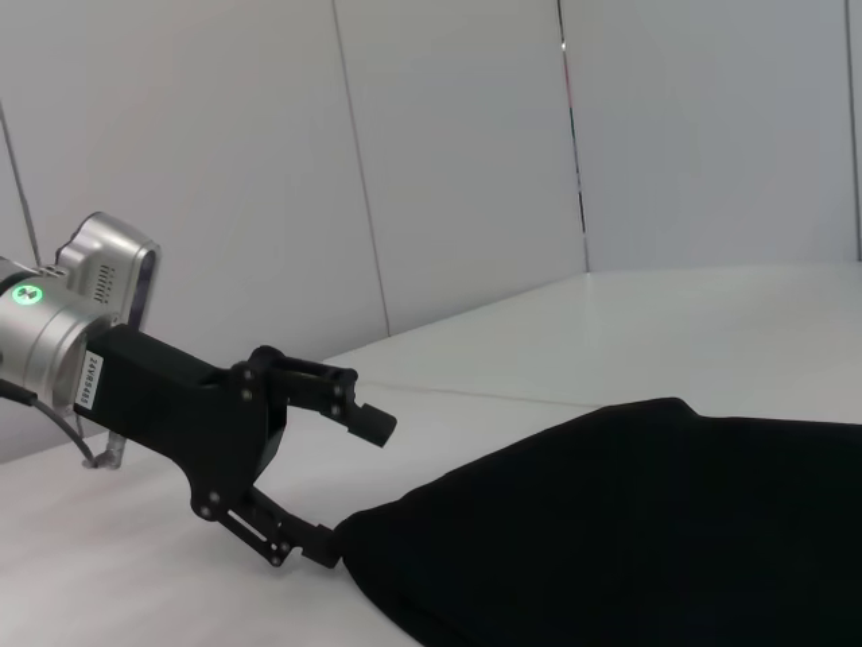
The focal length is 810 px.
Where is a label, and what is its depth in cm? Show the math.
Pixel: (88, 384)
Edge pixels: (83, 406), (95, 355)
Size in the image = √((95 − 83)² + (406 − 355)²) = 52 px
True size ≈ 2.6 cm
Depth = focal length × true size / size in the image = 810 × 2.6 / 52 = 40.5 cm
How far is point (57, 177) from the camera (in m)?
0.806
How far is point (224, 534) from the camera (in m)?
0.476
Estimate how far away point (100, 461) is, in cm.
65.6
